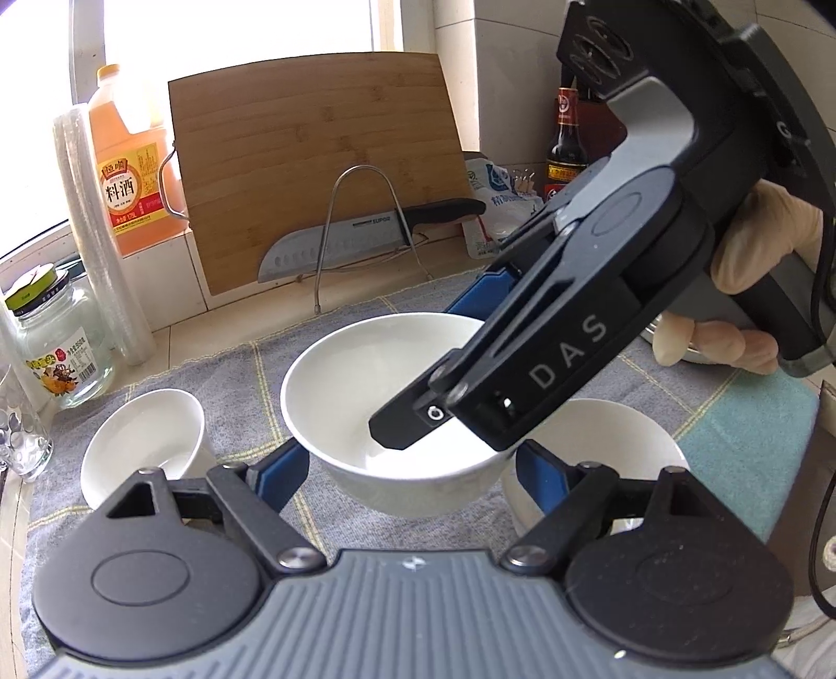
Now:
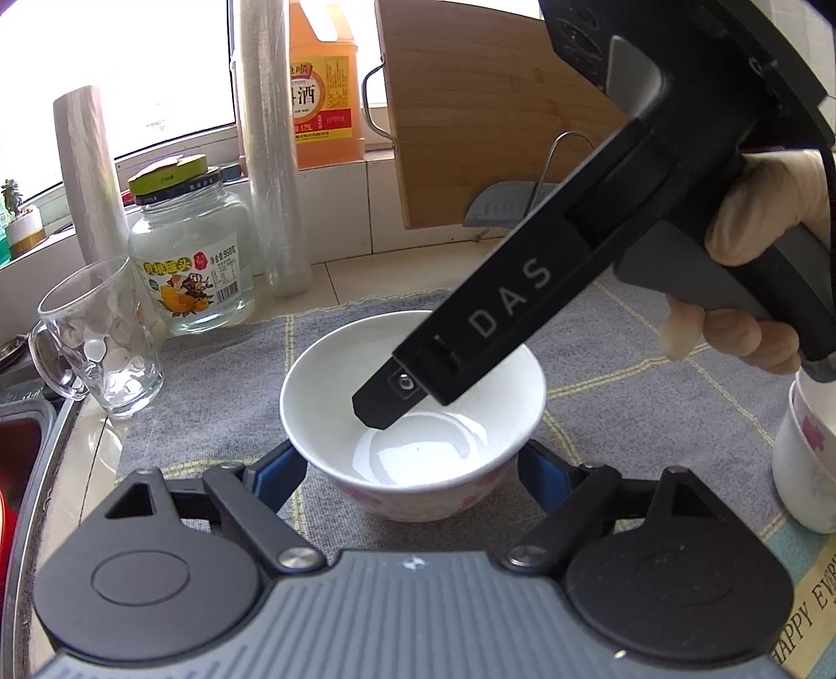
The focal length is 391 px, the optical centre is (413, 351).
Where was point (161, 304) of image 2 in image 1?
[46, 389]
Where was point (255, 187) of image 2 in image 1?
[92, 280]
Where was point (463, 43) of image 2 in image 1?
[246, 106]
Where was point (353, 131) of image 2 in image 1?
[170, 210]
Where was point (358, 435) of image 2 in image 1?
hidden
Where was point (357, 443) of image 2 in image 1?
hidden
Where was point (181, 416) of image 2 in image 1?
[62, 475]
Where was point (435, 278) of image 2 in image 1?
[246, 330]
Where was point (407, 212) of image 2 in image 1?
[206, 282]
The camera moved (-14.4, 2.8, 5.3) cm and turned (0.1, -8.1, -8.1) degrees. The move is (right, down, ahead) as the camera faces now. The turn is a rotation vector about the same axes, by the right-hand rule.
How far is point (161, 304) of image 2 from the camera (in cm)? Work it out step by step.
Same point in image 1: (46, 389)
Lens distortion: too large to triangulate
Depth by eye ≈ 28.1 cm
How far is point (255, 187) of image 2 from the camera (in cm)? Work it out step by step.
Same point in image 1: (92, 280)
Lens distortion: too large to triangulate
Depth by eye ≈ 29.9 cm
